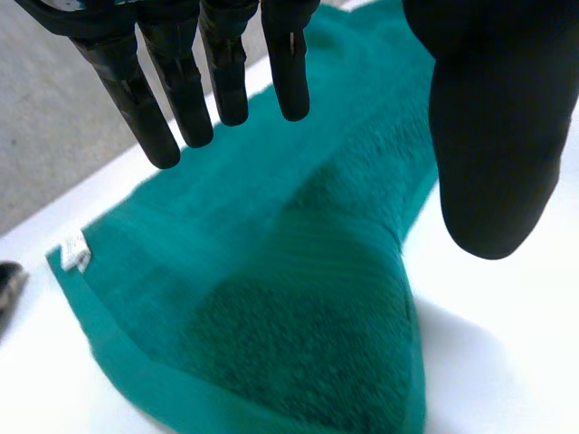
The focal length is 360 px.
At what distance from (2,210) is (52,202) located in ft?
0.221

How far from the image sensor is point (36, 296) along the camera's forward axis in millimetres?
312

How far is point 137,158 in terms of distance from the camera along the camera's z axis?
58.3 centimetres

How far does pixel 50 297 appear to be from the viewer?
0.302 meters

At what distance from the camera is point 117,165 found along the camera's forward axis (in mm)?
597

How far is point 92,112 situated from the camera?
0.589 m

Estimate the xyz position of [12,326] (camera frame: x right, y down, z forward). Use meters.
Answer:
(-0.229, 0.088, 0.290)

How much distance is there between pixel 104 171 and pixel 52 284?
33.1 centimetres

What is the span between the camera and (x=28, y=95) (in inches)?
20.95

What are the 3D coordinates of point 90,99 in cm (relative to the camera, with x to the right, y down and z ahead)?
(-33.0, -20.0, 58.2)

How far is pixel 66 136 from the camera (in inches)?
22.64

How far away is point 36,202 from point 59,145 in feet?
0.334

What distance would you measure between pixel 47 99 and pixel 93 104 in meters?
0.064

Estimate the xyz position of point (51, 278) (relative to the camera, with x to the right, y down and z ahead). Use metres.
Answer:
(-0.221, 0.054, 0.325)

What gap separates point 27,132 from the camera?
0.543 metres

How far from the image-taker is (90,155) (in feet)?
1.988
